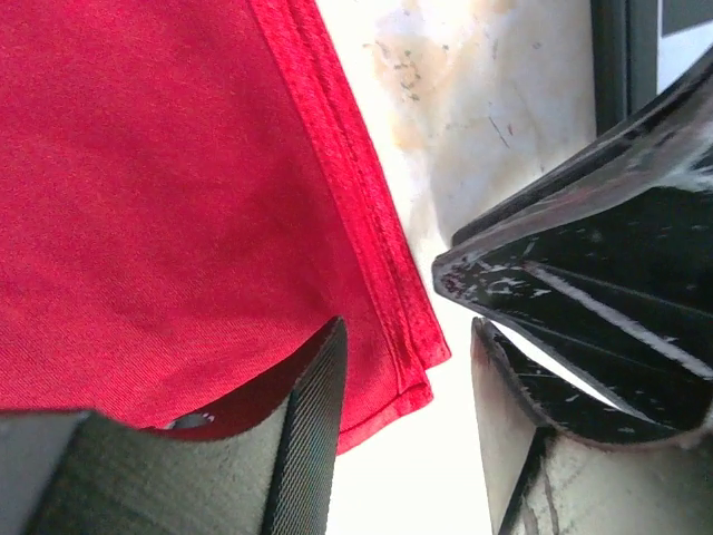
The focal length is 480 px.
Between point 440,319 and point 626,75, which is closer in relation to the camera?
point 626,75

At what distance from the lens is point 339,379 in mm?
131

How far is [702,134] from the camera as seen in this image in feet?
0.209

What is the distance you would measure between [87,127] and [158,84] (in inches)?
0.75

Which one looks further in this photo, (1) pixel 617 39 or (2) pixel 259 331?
(2) pixel 259 331

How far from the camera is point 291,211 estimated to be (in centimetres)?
13.6

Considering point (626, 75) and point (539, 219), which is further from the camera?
point (626, 75)

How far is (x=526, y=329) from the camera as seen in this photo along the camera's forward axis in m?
0.124

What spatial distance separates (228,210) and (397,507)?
144mm

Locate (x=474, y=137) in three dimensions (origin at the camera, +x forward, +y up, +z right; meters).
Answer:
(0.140, 0.039, 0.035)

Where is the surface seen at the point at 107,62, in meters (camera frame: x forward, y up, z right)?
(0.113, 0.046, -0.055)

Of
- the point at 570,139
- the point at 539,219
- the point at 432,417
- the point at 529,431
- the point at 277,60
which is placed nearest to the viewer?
the point at 529,431

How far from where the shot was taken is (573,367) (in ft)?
0.381

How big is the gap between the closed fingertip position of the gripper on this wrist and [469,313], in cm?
3.0

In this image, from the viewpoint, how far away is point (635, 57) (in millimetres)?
120

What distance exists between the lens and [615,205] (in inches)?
3.45

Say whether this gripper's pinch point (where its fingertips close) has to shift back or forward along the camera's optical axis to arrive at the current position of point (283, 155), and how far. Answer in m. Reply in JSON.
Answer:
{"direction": "back", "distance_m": 0.018}

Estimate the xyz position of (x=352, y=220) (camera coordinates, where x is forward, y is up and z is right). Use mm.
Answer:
(141, 14, -1)

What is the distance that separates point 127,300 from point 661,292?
5.17 inches

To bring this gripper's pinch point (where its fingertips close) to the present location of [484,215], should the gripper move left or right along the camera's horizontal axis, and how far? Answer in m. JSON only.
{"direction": "right", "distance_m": 0.021}

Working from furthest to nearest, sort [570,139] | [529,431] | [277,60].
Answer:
[570,139] > [277,60] > [529,431]

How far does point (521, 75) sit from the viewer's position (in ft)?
0.444

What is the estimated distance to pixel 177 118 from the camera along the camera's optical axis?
4.75 inches

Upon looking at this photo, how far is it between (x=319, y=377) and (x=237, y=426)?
35mm

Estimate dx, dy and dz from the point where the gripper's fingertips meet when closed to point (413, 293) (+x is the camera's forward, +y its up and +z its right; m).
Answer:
(0.008, 0.011, 0.003)

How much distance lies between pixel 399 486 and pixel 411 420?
0.112ft

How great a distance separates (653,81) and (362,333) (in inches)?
4.46
